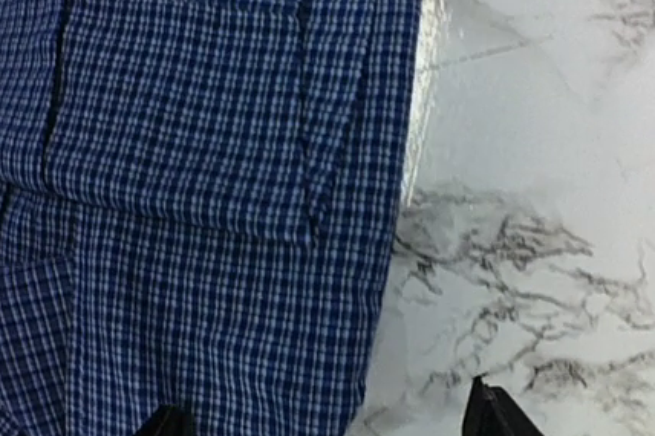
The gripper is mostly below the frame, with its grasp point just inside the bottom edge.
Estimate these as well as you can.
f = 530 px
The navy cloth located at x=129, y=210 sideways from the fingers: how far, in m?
left 0.071 meters
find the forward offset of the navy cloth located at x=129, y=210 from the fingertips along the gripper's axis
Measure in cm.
10.6 centimeters
